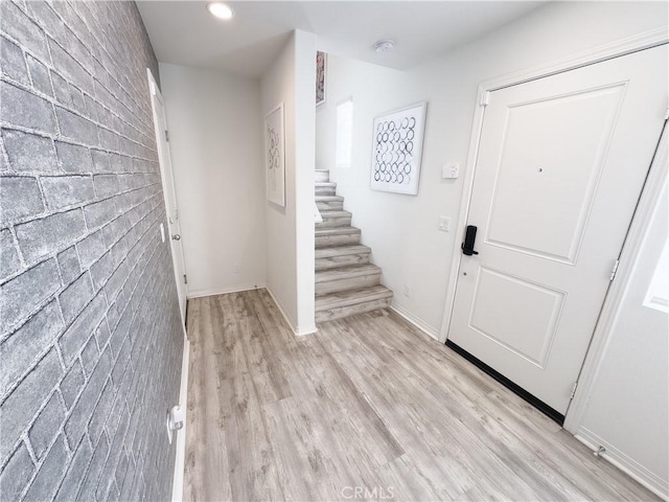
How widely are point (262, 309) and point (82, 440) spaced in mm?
2499

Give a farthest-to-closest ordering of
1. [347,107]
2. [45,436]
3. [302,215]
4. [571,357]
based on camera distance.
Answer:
1. [347,107]
2. [302,215]
3. [571,357]
4. [45,436]

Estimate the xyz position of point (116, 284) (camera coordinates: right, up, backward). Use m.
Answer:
(-0.63, -0.10, -0.79)

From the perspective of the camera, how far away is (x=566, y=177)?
1.53 meters

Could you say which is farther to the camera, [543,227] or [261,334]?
[261,334]

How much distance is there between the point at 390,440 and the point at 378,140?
104 inches

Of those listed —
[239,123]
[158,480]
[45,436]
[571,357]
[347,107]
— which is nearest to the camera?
[45,436]

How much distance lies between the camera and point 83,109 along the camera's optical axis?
67 centimetres

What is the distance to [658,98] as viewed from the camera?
48.1 inches

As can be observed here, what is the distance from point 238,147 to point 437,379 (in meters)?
2.92

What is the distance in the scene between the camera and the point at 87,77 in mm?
727

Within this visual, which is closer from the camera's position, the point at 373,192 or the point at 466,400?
the point at 466,400

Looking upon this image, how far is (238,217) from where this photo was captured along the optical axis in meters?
3.18

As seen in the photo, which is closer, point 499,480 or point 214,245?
point 499,480

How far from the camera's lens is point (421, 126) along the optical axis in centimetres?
237

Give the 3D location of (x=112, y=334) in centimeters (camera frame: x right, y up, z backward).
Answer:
(-58, -22, -71)

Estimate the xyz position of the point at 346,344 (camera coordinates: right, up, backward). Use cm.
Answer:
(11, -82, -238)

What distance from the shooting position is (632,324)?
134cm

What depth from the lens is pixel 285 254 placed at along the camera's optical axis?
2.60 meters

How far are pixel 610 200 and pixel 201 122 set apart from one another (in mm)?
3279

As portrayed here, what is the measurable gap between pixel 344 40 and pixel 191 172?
6.32 feet

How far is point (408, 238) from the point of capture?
2701 millimetres

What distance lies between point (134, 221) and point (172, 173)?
200 centimetres
